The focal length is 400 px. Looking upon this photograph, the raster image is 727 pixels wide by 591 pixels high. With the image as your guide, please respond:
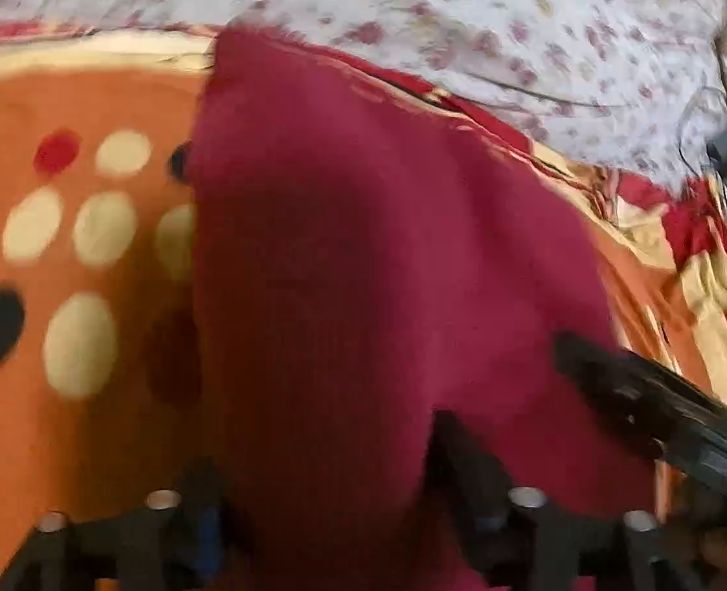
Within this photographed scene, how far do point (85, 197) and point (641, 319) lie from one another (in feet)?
1.39

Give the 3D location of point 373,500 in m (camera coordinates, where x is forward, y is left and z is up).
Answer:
(0.076, -0.002, -0.043)

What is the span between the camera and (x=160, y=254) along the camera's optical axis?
0.14 metres

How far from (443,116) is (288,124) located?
27.2cm

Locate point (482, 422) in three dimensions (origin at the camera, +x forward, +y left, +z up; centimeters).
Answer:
(12.4, -4.0, -4.2)

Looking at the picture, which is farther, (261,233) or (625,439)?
(625,439)

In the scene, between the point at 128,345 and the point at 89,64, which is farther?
the point at 89,64

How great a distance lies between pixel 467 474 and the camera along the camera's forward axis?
0.08 meters

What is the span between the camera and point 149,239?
0.15 meters

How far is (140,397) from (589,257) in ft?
0.69

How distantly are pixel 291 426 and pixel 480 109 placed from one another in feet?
1.29

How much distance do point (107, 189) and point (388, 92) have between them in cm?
24.0

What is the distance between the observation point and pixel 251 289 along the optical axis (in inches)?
3.38

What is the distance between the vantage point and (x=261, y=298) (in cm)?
8.5

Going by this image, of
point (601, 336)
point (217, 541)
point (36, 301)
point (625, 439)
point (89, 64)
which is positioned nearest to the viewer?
point (217, 541)

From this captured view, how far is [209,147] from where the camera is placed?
3.84 inches

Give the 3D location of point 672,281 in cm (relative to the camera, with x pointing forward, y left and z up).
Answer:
(40.1, -39.9, 2.4)

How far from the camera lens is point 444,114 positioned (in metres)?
0.33

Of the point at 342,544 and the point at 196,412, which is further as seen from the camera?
the point at 196,412

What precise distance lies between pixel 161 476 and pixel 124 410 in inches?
0.98

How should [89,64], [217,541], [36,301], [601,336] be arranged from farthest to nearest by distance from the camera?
[89,64] → [601,336] → [36,301] → [217,541]

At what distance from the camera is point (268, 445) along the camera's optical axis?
78 mm

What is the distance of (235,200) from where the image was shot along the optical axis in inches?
3.61
